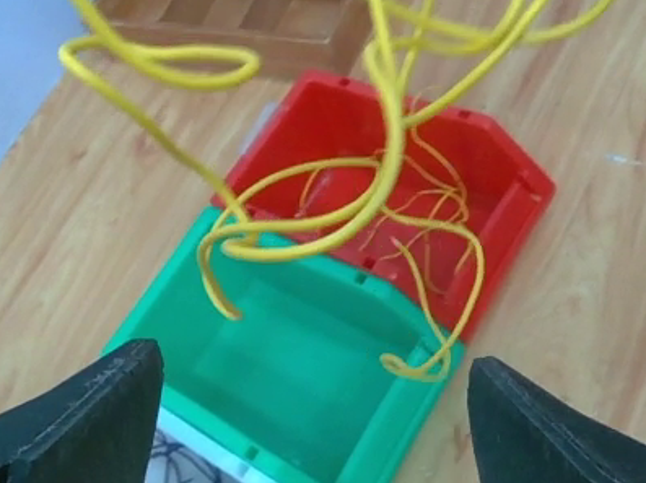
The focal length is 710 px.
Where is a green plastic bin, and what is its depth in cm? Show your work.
Location: (282, 386)
Opposite edges: (159, 275), (415, 434)
Apparent size = √((415 - 159)² + (434 - 275)²) = 301 px
Real size ≈ 18.3 cm
Depth = focal length × real size / apparent size = 710 × 18.3 / 301 = 43.2 cm
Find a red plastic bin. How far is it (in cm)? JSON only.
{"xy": [326, 124], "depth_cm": 50.3}
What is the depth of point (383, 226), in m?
0.489
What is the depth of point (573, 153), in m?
0.479
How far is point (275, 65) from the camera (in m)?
0.585
